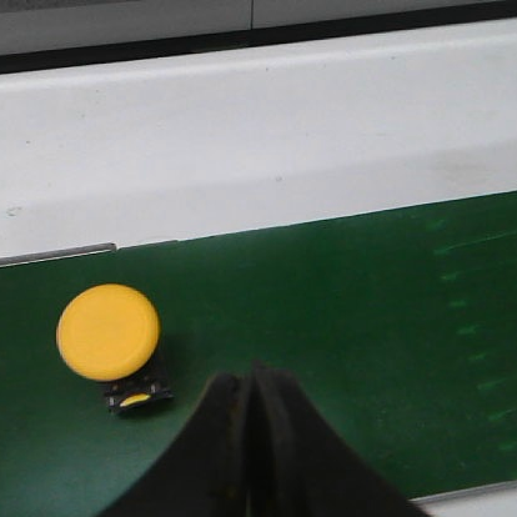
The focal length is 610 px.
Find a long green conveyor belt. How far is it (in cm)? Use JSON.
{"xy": [427, 324], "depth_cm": 31.5}
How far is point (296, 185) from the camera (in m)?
0.42
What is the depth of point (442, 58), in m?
0.47
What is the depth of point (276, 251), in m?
0.33
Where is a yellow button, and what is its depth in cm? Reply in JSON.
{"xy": [109, 327], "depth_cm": 26.6}
